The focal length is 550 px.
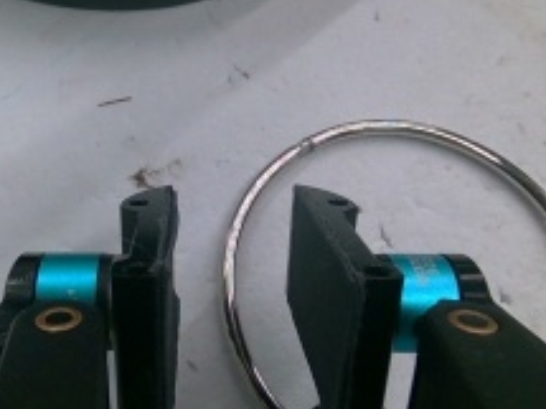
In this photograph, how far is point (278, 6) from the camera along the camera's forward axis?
16.0 centimetres

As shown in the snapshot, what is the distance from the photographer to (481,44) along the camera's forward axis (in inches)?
6.73

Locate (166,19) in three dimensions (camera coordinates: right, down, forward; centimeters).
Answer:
(-2.9, -5.0, 14.9)

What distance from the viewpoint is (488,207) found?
147mm

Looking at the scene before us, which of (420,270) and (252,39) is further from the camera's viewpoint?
(252,39)

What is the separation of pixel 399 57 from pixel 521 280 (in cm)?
6.7

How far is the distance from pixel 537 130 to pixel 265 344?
97 millimetres

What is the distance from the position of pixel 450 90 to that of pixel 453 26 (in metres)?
0.023

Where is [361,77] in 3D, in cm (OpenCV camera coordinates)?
(2.3, -3.4, 15.6)

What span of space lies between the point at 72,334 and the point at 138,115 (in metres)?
0.082

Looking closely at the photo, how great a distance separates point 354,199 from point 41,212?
74 millimetres

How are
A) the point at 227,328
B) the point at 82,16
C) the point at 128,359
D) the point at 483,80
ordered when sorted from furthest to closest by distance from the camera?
the point at 483,80, the point at 82,16, the point at 227,328, the point at 128,359

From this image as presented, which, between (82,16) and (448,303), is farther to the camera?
(82,16)

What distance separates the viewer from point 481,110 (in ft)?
0.526

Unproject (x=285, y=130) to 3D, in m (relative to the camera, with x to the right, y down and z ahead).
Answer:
(0.003, -0.019, 0.143)

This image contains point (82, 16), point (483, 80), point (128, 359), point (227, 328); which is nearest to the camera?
point (128, 359)

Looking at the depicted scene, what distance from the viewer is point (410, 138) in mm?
151

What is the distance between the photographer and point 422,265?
83mm

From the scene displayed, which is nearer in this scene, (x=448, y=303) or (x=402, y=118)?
(x=448, y=303)

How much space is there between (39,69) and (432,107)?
10.4cm

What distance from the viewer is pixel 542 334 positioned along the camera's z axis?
5.33 inches

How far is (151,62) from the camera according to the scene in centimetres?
14.2

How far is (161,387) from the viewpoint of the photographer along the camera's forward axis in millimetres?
76
